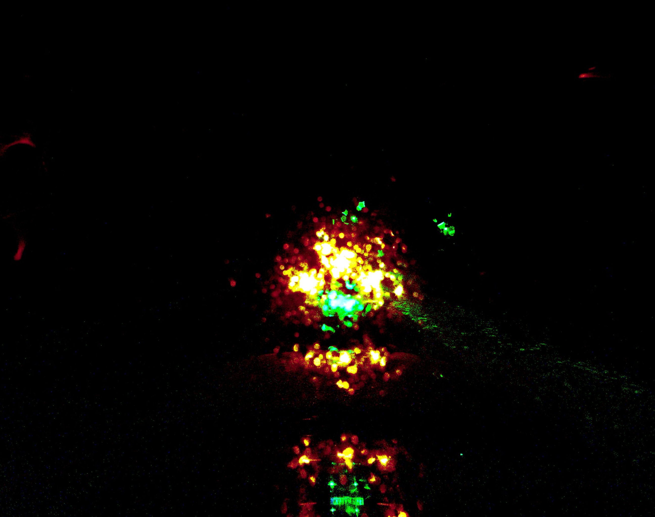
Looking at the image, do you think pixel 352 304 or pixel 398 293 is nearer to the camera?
pixel 352 304

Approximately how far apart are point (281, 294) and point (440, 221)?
13886mm

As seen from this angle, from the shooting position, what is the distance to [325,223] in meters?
50.6

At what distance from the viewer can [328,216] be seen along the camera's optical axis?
50471 mm

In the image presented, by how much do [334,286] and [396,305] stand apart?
2.96 m

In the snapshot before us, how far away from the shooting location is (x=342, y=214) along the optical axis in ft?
163

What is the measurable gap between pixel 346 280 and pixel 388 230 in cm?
2245

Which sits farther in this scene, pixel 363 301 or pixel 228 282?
pixel 228 282

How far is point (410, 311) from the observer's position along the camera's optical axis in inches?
252

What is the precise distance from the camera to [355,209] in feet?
168

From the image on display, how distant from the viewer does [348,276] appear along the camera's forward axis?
5015 millimetres

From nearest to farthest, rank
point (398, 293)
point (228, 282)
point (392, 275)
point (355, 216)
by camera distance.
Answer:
1. point (398, 293)
2. point (392, 275)
3. point (228, 282)
4. point (355, 216)

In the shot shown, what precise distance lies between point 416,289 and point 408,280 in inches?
85.2

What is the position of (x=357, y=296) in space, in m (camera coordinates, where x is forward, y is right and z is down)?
(4.98, 0.52, 0.78)

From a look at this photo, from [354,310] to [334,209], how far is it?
48992mm

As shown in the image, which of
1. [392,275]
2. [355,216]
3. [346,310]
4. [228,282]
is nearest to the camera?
[346,310]

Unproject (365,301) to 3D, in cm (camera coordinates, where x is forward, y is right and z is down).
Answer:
(498, 67, 90)

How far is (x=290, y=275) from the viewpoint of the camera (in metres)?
50.8

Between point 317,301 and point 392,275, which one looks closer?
point 317,301

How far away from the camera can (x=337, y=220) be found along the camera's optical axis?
5007 cm

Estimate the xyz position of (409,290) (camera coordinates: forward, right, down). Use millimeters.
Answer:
(10057, 3172, 1356)

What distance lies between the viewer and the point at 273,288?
13363mm

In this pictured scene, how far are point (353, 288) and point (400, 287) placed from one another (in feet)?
21.6
